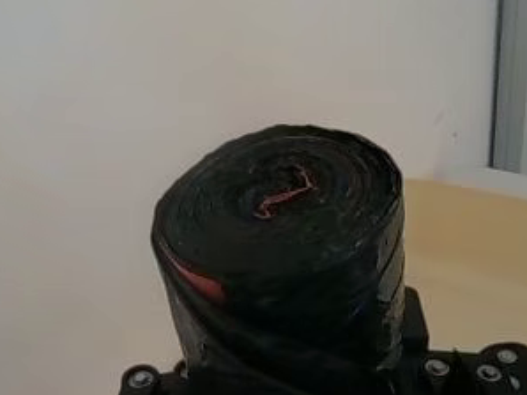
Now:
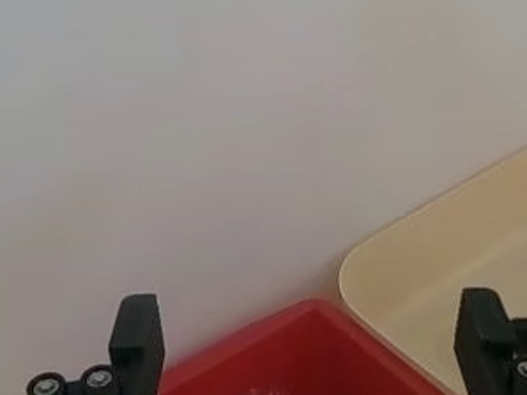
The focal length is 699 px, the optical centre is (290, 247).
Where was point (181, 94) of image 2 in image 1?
out of view
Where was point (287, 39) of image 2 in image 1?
out of view
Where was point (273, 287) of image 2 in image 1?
out of view
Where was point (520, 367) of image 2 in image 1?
on the gripper
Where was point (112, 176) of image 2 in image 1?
out of view
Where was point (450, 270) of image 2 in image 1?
out of view
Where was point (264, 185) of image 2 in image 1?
out of view
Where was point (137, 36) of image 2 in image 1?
out of view
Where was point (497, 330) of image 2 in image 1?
on the gripper
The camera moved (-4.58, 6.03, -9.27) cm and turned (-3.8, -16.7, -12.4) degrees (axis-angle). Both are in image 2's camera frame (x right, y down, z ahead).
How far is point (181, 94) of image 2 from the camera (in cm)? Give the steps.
In image 1: out of view, so can't triangulate
Estimated depth ≈ 35.4 cm
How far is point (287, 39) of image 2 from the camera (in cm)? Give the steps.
In image 1: out of view, so can't triangulate
Estimated depth ≈ 38.4 cm
